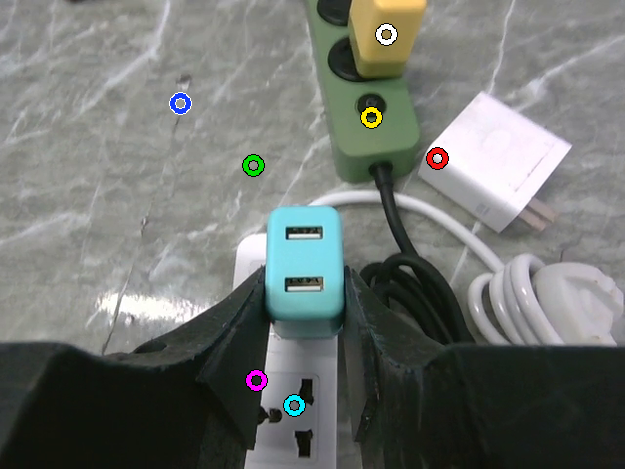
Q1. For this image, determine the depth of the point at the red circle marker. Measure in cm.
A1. 20.0 centimetres

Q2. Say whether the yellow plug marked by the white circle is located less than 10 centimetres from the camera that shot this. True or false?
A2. false

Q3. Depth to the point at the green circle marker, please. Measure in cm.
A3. 23.5 centimetres

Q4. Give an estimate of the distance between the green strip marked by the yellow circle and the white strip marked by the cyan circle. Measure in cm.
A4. 15.0 centimetres

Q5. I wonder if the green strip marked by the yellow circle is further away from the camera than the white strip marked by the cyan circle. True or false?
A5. true

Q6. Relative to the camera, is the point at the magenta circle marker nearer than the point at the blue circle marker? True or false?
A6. true

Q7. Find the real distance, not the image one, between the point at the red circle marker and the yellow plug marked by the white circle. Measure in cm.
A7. 6.7 centimetres

